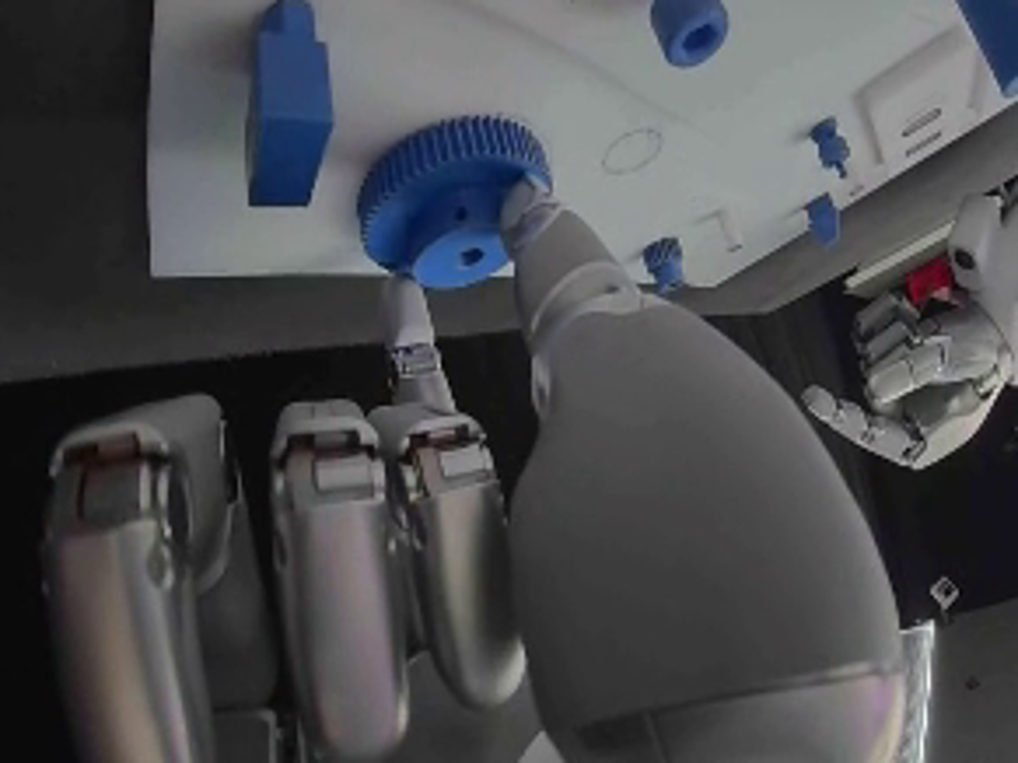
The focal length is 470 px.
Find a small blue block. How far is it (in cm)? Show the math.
Pixel: (285, 99)
Edges: (288, 1), (288, 204)
Span in the image = 204 - 1 = 203 px
Actual span ≈ 3.1 cm
Depth = focal length × actual span / span in the image = 470 × 3.1 / 203 = 7.2 cm
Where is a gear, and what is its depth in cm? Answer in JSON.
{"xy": [453, 194], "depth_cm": 13.0}
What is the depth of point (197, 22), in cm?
6.7
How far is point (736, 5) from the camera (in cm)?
10.8
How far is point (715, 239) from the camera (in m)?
0.290
